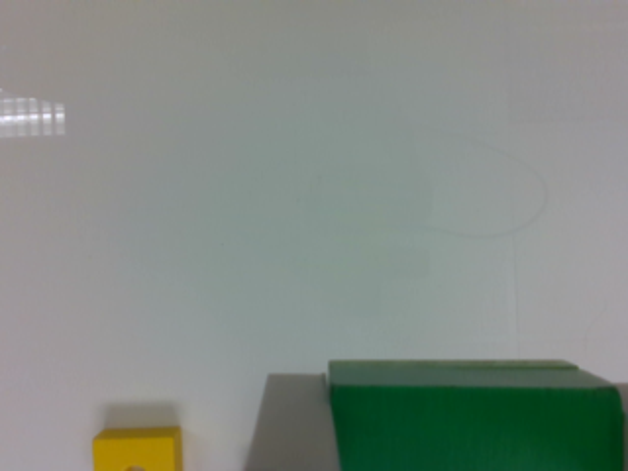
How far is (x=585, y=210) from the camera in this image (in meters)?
0.380

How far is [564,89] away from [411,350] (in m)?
0.189

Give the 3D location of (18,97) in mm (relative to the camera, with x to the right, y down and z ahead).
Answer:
(-187, -86, 382)

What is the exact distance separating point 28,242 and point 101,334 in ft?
0.243

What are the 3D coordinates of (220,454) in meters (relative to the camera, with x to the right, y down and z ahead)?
(-0.060, 0.140, 0.384)

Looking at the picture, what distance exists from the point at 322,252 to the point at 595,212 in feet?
0.566

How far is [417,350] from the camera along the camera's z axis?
0.382m

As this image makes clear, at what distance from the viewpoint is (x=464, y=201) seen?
1.247ft

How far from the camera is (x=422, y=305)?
1.252ft

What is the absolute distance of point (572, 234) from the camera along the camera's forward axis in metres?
0.380

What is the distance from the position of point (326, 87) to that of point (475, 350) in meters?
0.191

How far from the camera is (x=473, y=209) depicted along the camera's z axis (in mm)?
380

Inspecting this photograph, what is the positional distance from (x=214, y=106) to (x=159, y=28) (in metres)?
0.059

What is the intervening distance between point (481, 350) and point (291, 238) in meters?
0.140

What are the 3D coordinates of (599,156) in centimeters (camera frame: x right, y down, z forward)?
(17.7, -4.9, 37.9)

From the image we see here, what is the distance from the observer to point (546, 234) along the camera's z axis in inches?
14.97

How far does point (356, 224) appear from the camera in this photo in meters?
0.381

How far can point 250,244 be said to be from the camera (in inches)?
15.04
